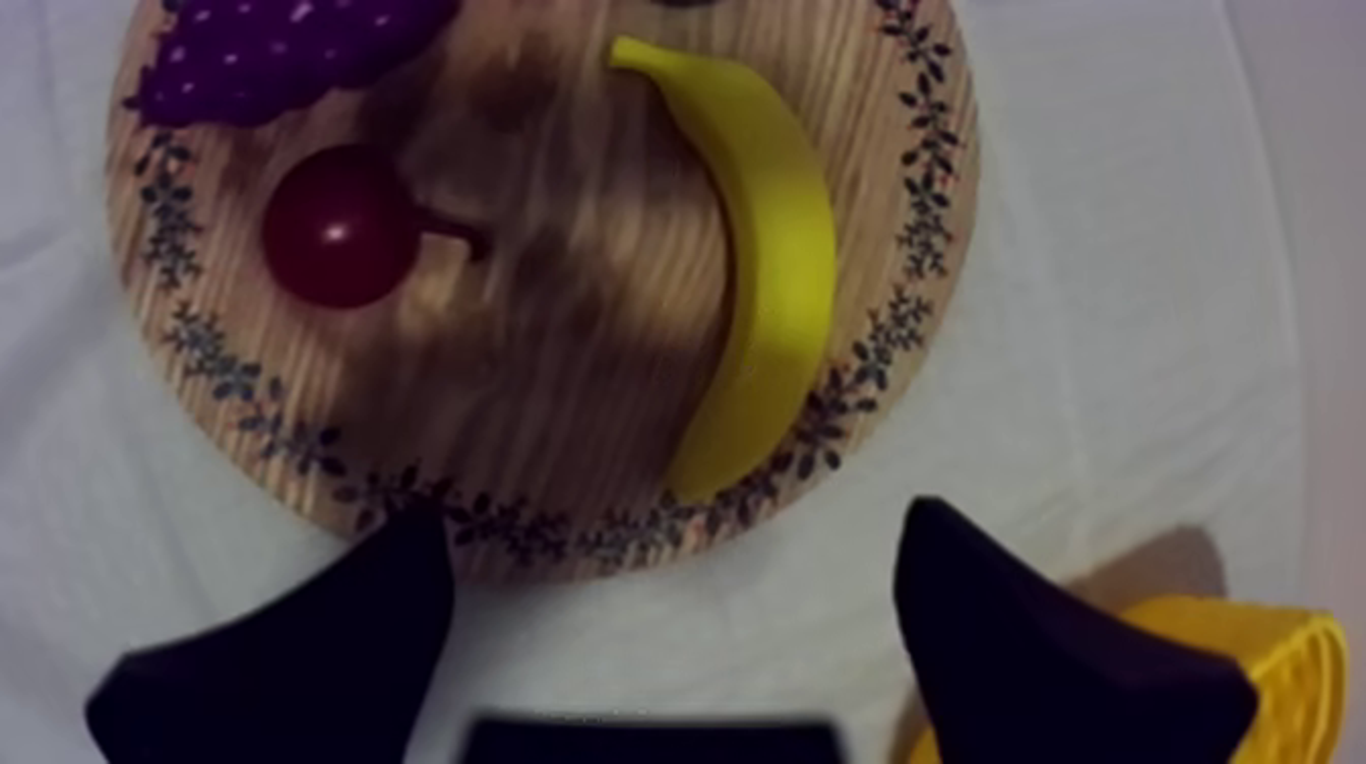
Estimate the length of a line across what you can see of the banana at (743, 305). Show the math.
True span ≈ 12.5 cm
Edge pixels: (711, 60), (763, 459)
Apparent span = sqrt((763 - 711)^2 + (459 - 60)^2) = 402 px
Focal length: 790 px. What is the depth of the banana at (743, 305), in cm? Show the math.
Depth = focal length * true span / apparent span = 790 * 12.5 / 402 = 24.6 cm
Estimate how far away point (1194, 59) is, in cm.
31.5
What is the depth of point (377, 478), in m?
0.232
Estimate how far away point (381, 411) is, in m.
0.233
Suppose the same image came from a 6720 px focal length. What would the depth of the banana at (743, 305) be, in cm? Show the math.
Depth = focal length * true span / apparent span = 6720 * 12.5 / 402 = 209.0 cm
